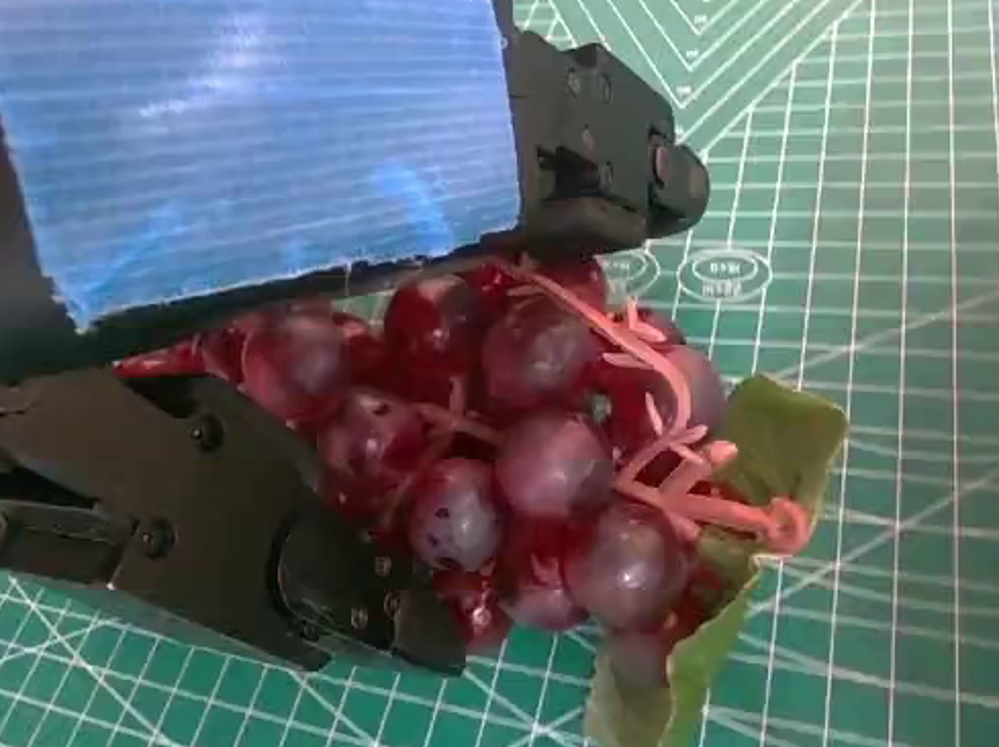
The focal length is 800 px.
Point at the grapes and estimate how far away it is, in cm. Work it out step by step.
Pixel: (515, 458)
Edges: (503, 492), (599, 438)
Span in pixels = sqrt((599 - 503)^2 + (492 - 438)^2) = 110 px
Actual span ≈ 1.6 cm
Depth = focal length * actual span / span in pixels = 800 * 1.6 / 110 = 11.6 cm
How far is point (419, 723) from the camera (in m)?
0.146
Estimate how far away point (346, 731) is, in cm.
14.9
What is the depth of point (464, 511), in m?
0.115
